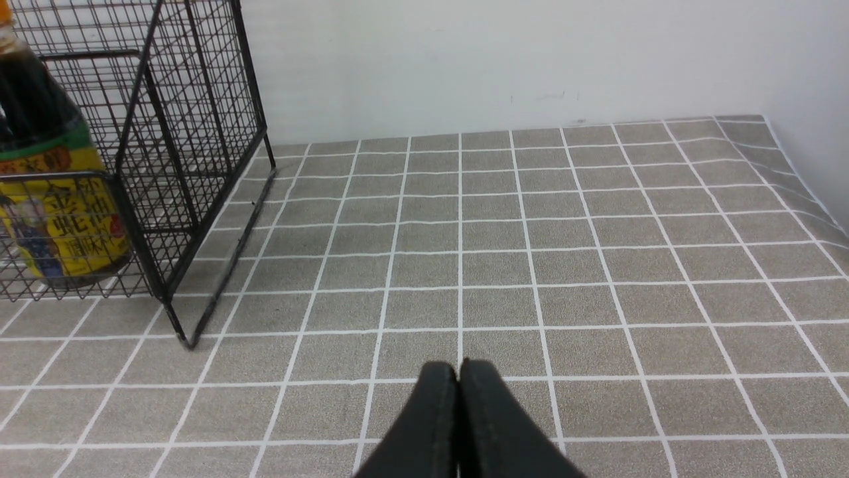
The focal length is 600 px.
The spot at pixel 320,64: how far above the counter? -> Relative to the counter, the height of the spot at pixel 320,64 is 74 millimetres.
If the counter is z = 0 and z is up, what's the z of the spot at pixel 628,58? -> Relative to the counter, the height of the spot at pixel 628,58 is 60 millimetres.
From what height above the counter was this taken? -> The lens's height over the counter is 242 millimetres.
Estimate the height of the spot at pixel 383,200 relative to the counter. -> The spot at pixel 383,200 is 0 millimetres above the counter.
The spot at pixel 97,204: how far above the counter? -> The spot at pixel 97,204 is 90 millimetres above the counter.
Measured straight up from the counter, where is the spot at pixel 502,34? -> Relative to the counter, the height of the spot at pixel 502,34 is 88 millimetres.
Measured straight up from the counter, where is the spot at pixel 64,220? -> The spot at pixel 64,220 is 85 millimetres above the counter.
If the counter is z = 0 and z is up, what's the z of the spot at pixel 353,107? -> Measured up from the counter, the spot at pixel 353,107 is at 32 millimetres.
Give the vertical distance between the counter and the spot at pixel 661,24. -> Measured up from the counter, the spot at pixel 661,24 is at 86 millimetres.
